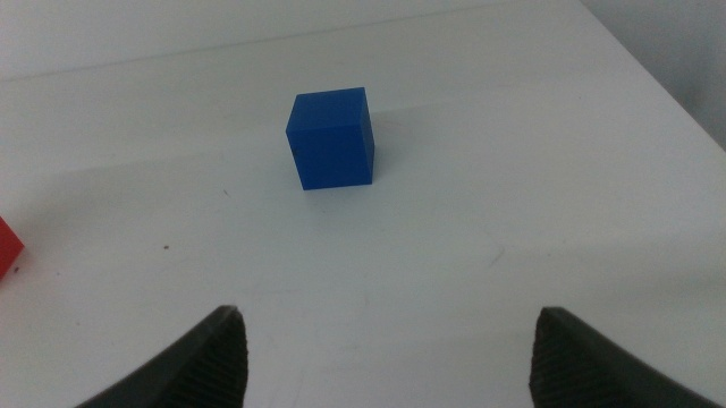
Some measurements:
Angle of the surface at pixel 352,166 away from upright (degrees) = 3
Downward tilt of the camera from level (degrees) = 38
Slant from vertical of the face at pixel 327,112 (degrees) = 89
